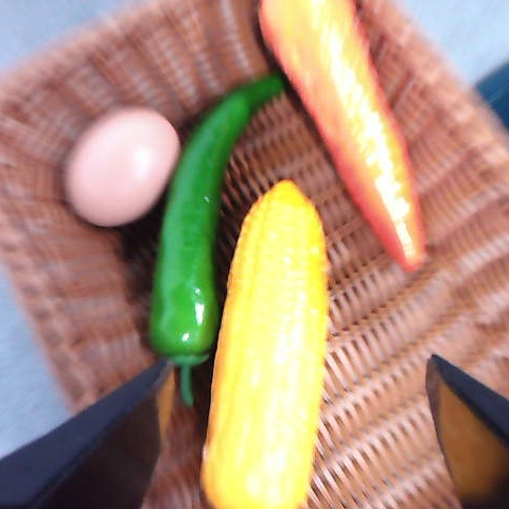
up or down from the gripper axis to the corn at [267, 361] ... Down.
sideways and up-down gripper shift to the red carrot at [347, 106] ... Right by 19 mm, up by 58 mm.
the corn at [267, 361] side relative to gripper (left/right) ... Left.
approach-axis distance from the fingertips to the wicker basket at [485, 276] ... 95 mm.
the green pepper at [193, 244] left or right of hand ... Left.
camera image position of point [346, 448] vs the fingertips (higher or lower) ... Lower.
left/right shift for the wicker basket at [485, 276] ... Right by 81 mm.
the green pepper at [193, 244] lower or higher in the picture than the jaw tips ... Higher.
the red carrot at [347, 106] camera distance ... 212 mm.
